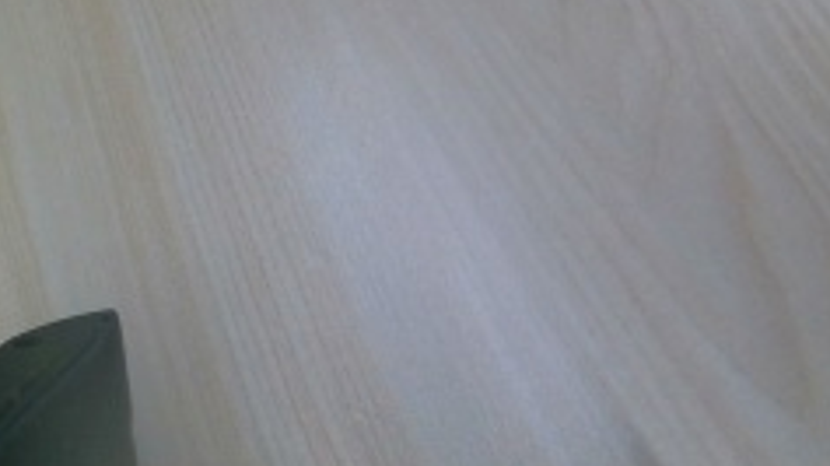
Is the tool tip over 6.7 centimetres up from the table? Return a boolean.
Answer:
False.
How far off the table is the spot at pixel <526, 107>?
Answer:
It's 0 centimetres up.
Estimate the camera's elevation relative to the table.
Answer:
The camera is at 15 centimetres.
